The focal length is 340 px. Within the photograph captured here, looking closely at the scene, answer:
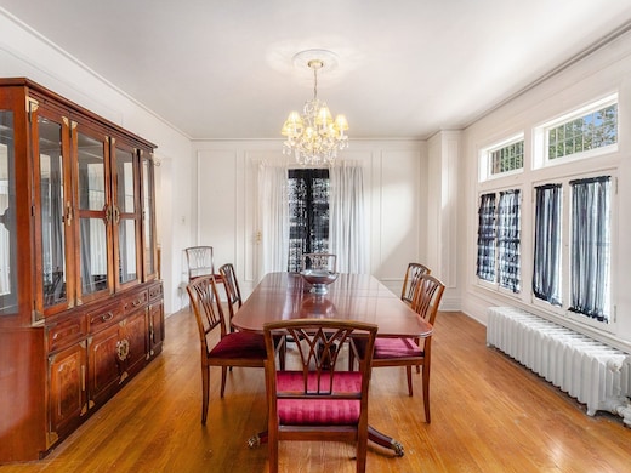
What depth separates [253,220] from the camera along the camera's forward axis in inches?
220

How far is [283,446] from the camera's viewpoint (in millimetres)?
2045

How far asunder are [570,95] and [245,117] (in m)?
3.49

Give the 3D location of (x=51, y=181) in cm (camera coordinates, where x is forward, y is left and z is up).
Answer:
(211, 159, 34)

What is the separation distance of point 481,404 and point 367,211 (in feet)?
11.2

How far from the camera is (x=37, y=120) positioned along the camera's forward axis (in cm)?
194

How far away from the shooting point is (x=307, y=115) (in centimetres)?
293

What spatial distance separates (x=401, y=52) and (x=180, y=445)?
3135 mm

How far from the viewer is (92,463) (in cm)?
194

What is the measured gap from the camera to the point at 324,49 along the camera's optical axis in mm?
2574

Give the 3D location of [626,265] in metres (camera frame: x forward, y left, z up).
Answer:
(2.31, -2.23, -0.20)

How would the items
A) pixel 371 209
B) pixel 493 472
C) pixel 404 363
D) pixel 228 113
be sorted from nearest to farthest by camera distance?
pixel 493 472 → pixel 404 363 → pixel 228 113 → pixel 371 209

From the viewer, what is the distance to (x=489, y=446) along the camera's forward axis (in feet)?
6.52

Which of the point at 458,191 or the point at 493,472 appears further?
the point at 458,191

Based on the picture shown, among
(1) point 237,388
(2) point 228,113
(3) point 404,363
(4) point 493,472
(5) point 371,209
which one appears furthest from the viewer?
(5) point 371,209

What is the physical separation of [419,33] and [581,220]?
202 cm

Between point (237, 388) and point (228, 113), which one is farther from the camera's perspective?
point (228, 113)

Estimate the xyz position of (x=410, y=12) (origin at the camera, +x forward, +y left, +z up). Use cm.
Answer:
(211, -61, 143)

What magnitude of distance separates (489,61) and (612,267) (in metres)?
1.90

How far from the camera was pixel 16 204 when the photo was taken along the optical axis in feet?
6.26

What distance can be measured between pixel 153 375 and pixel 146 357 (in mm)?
202

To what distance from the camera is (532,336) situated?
2833mm

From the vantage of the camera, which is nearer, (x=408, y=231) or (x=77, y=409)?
(x=77, y=409)
